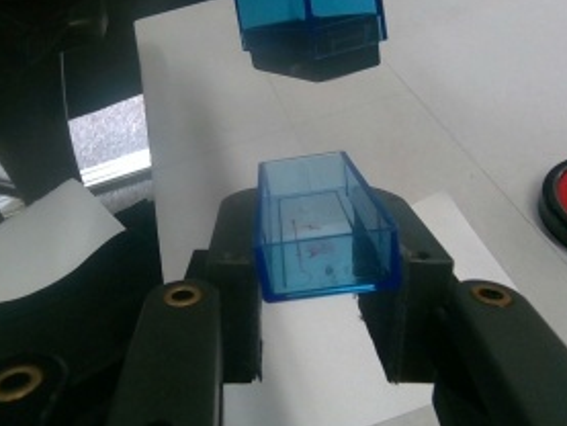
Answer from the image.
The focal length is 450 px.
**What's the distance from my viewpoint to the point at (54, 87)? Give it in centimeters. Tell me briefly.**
39 centimeters from the camera.

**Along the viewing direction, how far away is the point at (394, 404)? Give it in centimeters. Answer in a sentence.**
Its depth is about 19 centimeters.

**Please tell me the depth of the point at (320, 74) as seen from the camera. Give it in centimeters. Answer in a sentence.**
It's roughly 11 centimeters from the lens.

